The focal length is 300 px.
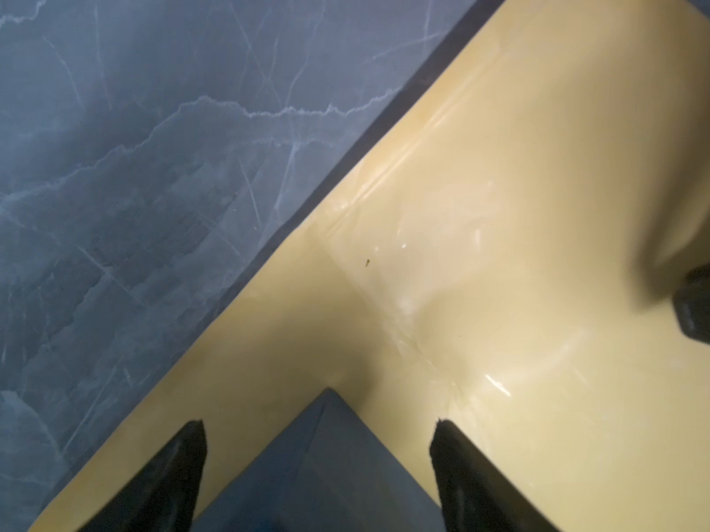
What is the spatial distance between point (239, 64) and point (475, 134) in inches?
4.27

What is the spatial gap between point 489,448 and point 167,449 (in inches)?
4.88

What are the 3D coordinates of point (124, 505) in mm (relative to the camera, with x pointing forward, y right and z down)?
(59, -50, 49)

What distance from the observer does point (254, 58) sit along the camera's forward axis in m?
0.133

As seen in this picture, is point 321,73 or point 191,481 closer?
point 191,481

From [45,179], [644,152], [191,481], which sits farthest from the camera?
[45,179]

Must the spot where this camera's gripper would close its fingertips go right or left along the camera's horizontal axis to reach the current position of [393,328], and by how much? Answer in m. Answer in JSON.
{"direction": "right", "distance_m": 0.027}

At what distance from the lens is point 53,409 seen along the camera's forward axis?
152mm

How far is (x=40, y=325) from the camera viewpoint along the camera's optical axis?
150 mm

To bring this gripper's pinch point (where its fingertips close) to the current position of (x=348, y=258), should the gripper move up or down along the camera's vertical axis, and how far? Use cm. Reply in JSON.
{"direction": "up", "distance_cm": 5.5}

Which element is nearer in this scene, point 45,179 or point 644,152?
point 644,152

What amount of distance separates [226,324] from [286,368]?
3.6cm

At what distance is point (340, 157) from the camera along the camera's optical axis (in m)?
0.132

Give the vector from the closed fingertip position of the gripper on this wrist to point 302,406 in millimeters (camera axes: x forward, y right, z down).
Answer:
(46, -14, 11)

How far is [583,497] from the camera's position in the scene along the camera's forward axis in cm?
13.0

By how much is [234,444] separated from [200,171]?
5.03 inches

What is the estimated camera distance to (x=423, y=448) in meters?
0.135

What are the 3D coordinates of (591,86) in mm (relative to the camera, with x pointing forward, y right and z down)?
(122, 87, -63)

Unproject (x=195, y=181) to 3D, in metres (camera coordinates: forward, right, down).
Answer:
(0.138, -0.078, -0.038)

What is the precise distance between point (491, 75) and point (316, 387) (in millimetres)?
144

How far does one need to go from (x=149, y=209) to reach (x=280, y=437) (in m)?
0.123

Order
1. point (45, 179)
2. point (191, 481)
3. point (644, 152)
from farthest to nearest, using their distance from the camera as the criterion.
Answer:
point (45, 179), point (644, 152), point (191, 481)

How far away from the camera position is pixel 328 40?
13.0 cm

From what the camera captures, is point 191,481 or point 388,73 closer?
point 191,481

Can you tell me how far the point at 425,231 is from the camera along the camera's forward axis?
13.0 centimetres

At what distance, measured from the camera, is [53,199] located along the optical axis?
14.5cm

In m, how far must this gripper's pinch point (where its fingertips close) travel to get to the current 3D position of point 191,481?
0.038
